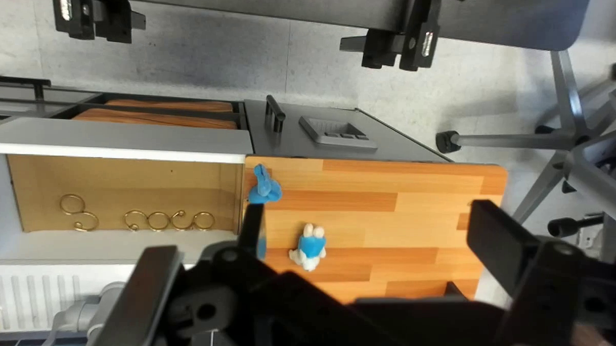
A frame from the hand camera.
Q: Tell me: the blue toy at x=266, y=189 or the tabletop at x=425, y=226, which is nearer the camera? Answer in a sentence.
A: It's the blue toy.
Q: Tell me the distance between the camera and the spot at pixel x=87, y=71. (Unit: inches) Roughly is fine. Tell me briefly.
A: Looks like 37 inches.
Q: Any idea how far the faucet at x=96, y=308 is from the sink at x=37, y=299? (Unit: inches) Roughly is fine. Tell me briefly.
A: Around 4 inches.
